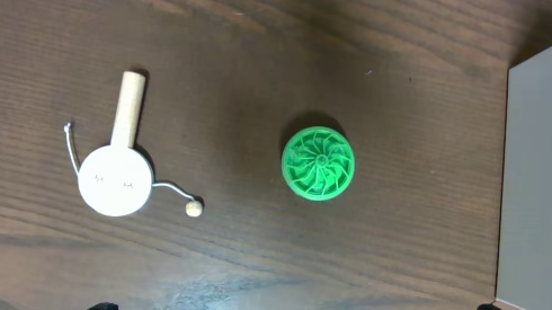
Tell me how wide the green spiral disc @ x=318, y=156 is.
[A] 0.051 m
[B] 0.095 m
A
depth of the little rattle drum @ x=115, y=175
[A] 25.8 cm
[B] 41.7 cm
A
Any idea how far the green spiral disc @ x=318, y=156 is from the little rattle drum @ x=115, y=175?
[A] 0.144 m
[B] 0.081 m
A
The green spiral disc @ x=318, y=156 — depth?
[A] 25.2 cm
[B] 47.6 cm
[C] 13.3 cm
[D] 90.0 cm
A
